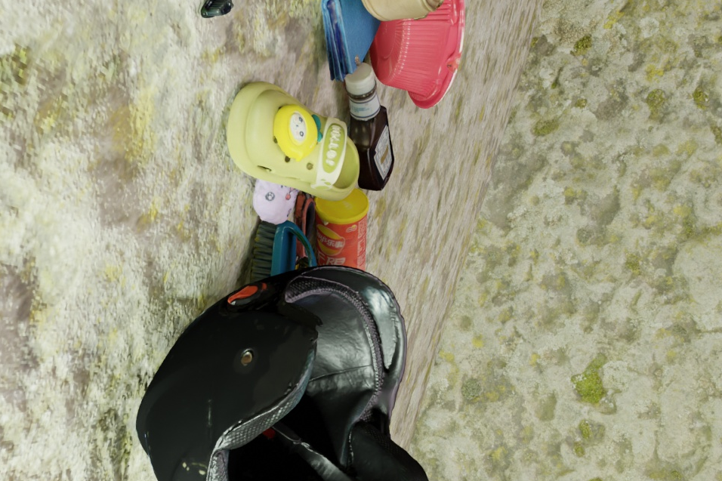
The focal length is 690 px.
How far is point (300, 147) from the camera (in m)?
0.64
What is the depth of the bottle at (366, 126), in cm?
91.8
